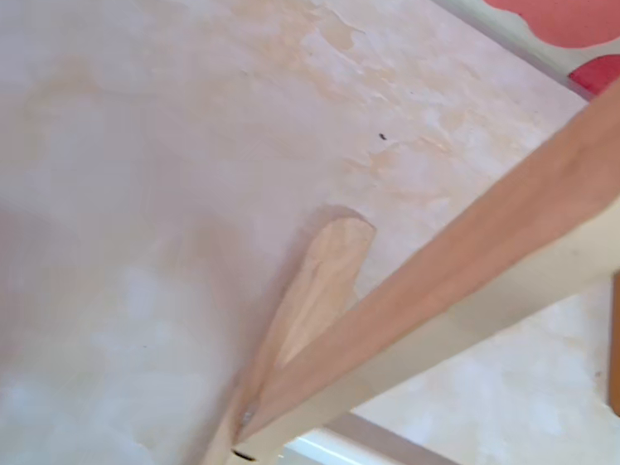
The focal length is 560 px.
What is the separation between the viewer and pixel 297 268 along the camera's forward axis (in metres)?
0.31

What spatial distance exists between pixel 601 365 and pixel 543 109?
0.640ft

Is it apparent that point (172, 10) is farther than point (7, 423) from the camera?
Yes

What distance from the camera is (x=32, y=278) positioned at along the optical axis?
287mm

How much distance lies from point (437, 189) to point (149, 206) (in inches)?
6.53

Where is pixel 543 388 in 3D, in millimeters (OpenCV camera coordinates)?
(139, 88, 314)

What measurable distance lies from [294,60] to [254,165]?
0.08m

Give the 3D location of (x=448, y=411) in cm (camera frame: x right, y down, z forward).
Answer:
(7.6, 9.0, 29.8)

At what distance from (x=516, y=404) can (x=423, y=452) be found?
0.06 metres

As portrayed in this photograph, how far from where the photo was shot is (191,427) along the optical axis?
273 mm

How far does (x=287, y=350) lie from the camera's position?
0.29 meters

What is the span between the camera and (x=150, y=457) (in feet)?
0.87

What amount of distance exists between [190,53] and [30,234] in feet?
0.42

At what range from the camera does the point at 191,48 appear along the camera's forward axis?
0.36 m

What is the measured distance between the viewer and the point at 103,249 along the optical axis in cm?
29.8

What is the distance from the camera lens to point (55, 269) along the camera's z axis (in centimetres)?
29.1

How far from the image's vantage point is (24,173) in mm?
306

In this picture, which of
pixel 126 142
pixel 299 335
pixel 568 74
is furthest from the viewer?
pixel 568 74

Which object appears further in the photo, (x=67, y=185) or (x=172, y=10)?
(x=172, y=10)

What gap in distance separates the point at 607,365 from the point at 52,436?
29.4cm

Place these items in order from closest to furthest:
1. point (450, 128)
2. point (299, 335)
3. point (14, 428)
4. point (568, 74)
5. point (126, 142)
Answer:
point (14, 428) → point (299, 335) → point (126, 142) → point (450, 128) → point (568, 74)

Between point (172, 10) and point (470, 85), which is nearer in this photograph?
point (172, 10)

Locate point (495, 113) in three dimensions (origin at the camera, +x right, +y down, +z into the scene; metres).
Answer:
(0.140, -0.085, 0.398)
